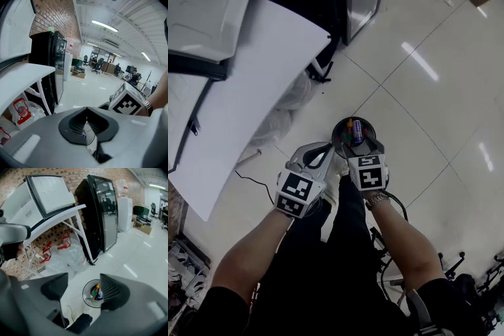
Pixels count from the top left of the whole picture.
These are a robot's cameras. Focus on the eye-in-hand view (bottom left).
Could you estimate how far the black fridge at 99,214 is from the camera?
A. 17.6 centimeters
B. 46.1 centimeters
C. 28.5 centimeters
B
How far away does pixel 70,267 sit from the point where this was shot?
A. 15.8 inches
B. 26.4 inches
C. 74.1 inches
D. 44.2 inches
B
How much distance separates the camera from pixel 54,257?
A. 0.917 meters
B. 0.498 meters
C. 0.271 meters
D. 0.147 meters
B
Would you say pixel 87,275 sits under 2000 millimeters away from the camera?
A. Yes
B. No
A
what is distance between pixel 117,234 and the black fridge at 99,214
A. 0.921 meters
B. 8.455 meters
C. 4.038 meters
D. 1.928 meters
A
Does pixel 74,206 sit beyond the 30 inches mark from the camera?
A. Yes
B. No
B
